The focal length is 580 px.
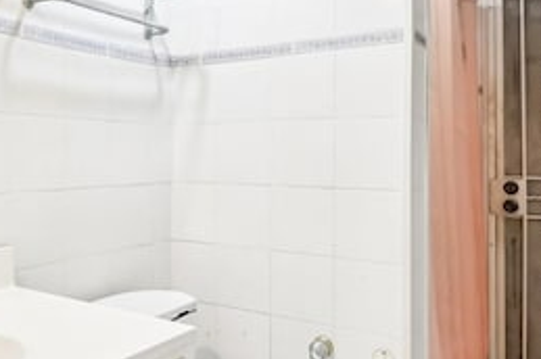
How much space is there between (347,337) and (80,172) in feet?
2.85

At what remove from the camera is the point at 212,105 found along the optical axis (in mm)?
1878

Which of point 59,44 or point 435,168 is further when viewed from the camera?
point 435,168

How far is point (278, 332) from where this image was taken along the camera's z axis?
179 centimetres

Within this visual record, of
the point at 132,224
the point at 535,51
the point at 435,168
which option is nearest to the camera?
the point at 132,224

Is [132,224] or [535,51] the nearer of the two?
[132,224]

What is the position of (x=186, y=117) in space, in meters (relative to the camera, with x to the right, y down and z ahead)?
(-0.29, -0.21, 1.92)

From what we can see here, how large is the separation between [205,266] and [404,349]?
64cm

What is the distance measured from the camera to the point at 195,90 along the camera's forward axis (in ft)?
6.25

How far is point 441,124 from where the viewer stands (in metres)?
2.19

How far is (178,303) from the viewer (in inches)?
64.7

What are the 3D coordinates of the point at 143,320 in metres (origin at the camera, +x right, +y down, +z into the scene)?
(-0.25, 0.27, 1.09)

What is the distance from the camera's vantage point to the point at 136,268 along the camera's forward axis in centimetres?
180

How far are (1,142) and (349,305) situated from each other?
103 cm

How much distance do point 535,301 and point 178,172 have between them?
197 centimetres

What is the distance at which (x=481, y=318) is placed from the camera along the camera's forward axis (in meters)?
2.97

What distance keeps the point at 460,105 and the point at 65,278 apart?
1.76 meters

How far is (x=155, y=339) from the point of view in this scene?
997mm

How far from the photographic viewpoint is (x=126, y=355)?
910 millimetres

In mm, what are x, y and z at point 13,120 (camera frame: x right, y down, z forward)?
(-642, -148, 1360)

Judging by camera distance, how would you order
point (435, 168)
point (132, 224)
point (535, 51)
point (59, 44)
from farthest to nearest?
point (535, 51) > point (435, 168) > point (132, 224) > point (59, 44)

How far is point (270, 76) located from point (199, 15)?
0.34 m

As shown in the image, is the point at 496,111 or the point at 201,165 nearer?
the point at 201,165
